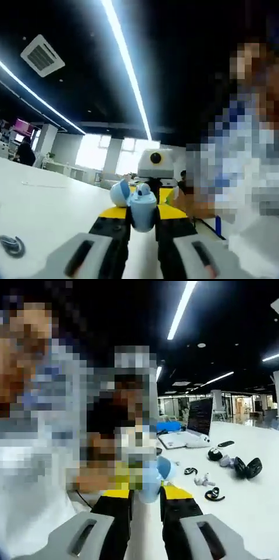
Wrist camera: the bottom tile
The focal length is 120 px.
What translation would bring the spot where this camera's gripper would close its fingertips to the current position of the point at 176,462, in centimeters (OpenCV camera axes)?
(11.9, 9.7, 31.3)

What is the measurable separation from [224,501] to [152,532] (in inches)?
6.50

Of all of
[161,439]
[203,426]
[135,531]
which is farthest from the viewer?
[161,439]

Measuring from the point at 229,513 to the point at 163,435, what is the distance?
30.75 inches

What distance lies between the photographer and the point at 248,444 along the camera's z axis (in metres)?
0.435

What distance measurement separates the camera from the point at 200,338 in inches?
83.51

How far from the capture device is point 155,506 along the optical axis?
21.3 cm

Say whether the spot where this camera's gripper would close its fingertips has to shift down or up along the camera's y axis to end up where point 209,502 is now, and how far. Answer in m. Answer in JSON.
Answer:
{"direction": "down", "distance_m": 0.111}

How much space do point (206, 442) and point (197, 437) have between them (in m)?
0.109

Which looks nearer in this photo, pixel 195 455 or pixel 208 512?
pixel 208 512

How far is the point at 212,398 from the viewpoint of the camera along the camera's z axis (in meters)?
0.586

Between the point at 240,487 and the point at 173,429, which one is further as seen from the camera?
the point at 173,429

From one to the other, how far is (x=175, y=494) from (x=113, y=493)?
4.9cm

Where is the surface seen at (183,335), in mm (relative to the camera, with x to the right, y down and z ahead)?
(936, -1937, 2158)

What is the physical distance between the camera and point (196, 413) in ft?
2.589

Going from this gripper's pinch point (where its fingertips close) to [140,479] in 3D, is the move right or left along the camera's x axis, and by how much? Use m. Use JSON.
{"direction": "left", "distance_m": 0.021}

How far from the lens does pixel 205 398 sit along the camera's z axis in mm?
684

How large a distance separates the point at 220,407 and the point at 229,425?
4485 mm

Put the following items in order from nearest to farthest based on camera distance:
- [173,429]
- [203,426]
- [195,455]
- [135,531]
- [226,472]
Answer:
[135,531] < [226,472] < [195,455] < [203,426] < [173,429]

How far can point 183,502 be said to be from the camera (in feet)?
0.221

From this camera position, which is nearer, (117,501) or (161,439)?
(117,501)

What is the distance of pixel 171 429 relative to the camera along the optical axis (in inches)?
47.23

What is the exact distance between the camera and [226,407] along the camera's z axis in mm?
4486

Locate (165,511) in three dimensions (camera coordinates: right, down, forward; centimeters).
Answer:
(1.6, 5.7, 6.0)

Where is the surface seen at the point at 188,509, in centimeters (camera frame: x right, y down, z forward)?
(3.0, 5.7, 5.9)

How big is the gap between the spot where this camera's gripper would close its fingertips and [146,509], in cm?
14.8

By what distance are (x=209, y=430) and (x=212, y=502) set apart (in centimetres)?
48.0
